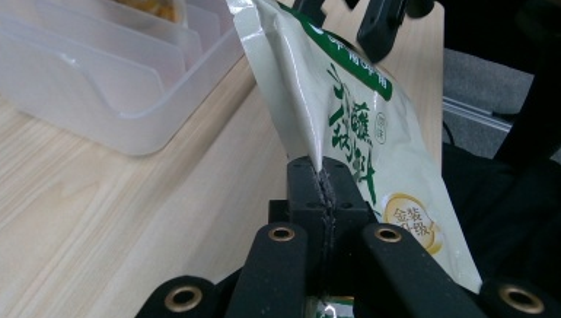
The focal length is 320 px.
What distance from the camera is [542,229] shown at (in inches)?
11.73

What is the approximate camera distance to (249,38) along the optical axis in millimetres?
109

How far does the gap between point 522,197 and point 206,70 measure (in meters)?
0.353

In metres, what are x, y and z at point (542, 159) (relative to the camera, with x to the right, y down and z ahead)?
(0.334, 0.001, 0.392)

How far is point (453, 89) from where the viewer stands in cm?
153.6

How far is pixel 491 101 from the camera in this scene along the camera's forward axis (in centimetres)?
151.5

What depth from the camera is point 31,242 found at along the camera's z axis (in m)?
0.189

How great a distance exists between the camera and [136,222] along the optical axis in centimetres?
20.4

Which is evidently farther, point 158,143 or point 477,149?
point 477,149

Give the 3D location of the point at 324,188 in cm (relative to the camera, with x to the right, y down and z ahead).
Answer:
(1.2, 0.9, 9.0)

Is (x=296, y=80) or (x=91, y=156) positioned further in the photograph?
(x=91, y=156)

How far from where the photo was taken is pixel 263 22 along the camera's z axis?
108 mm

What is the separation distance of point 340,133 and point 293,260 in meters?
0.083

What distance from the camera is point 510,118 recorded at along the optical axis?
144.3cm

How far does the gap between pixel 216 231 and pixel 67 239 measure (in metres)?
0.088

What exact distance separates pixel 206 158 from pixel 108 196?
70mm

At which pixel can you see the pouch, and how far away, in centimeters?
(357,126), 15.7 centimeters

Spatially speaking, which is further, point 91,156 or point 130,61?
point 130,61
